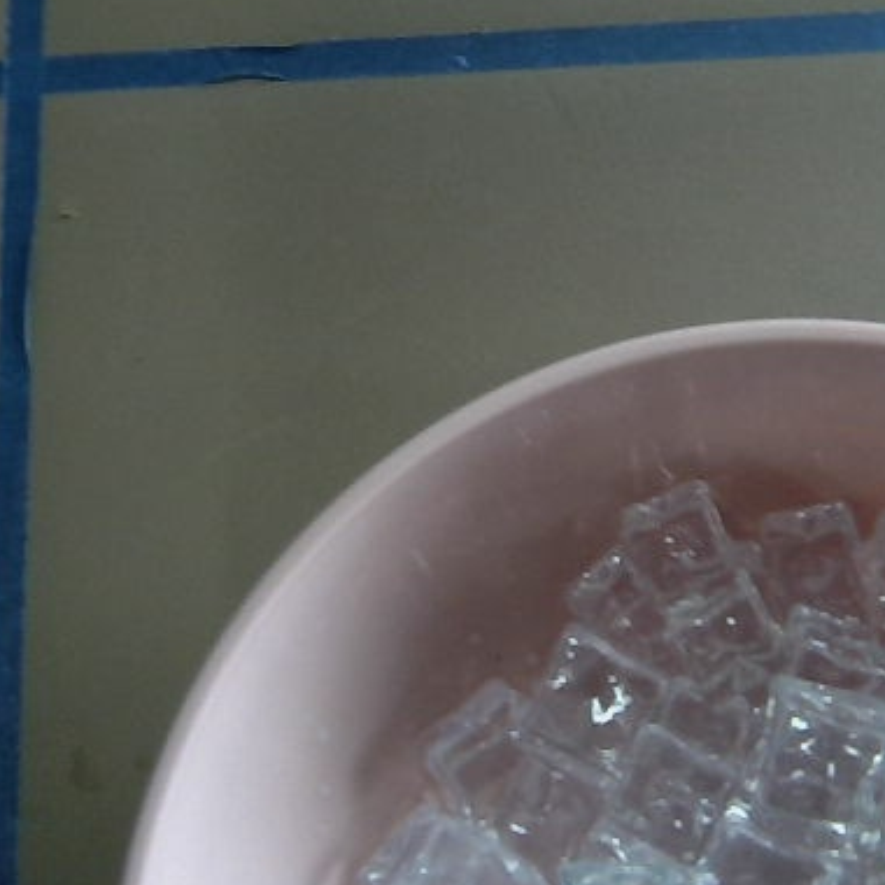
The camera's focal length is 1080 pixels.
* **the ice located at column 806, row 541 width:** 0.018 meters
